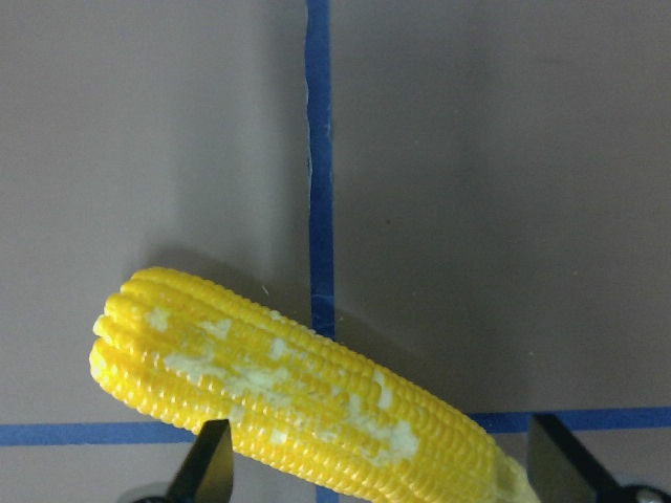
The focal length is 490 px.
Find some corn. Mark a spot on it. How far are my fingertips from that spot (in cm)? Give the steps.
Where the fingertips would meet: at (375, 427), depth ≈ 16.0 cm
Corn: at (190, 353), depth ≈ 16.3 cm
Ahead = object depth - fingertip depth = 16.3 - 16.0 = 0.3 cm
Right of the fingertips ≈ -6.2 cm
Down from the fingertips ≈ -2.4 cm
Total distance = sqrt(ahead^2 + right^2 + down^2) = sqrt(0.3^2 + (-6.2)^2 + (-2.4)^2) = 6.7 cm
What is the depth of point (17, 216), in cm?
20.1
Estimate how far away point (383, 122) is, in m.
0.199
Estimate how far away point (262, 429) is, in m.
0.165
